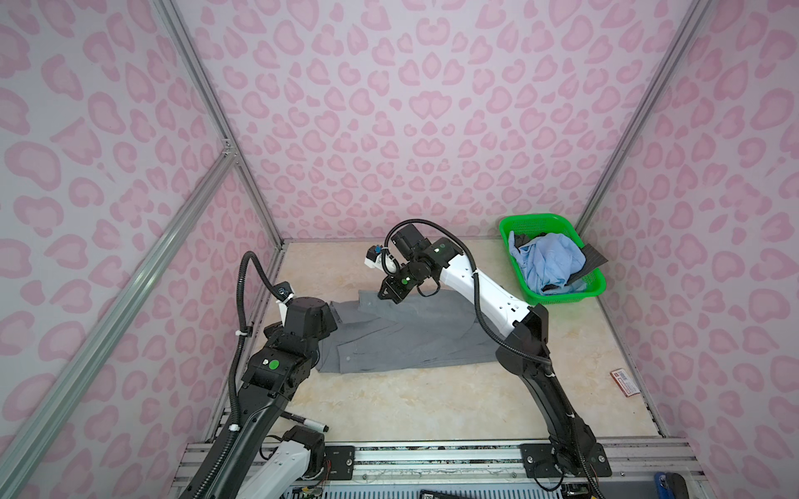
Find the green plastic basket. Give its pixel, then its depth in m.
(529, 223), 1.184 m
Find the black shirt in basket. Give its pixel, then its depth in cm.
(593, 259), 100.9 cm
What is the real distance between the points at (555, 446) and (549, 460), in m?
0.10
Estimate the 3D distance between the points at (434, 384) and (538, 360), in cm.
34.2
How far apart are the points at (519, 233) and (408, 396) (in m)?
0.68
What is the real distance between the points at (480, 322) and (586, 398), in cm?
54.2
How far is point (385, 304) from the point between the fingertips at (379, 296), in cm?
3.5
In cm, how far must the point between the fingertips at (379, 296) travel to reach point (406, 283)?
12.6
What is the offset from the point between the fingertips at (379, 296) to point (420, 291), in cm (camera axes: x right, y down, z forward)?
10.8, -2.0, -7.5
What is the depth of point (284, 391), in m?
0.48
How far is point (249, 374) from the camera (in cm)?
48.0
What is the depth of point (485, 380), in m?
0.88
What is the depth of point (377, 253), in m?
0.77
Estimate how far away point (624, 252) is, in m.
1.01
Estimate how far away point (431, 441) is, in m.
0.78
